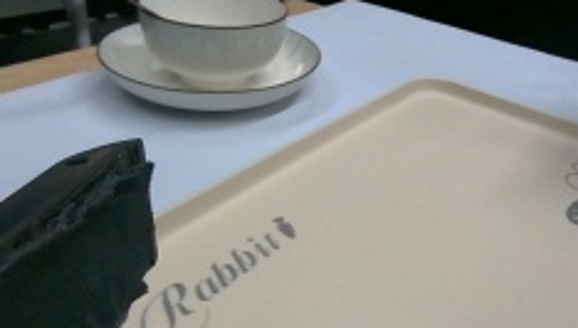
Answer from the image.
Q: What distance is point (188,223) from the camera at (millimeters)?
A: about 307 millimeters
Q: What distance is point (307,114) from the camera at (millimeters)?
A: about 440 millimeters
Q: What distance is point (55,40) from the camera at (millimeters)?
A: about 2240 millimeters
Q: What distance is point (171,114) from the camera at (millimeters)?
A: about 428 millimeters
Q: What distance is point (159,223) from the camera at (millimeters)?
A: about 297 millimeters
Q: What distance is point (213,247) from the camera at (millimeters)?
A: about 293 millimeters
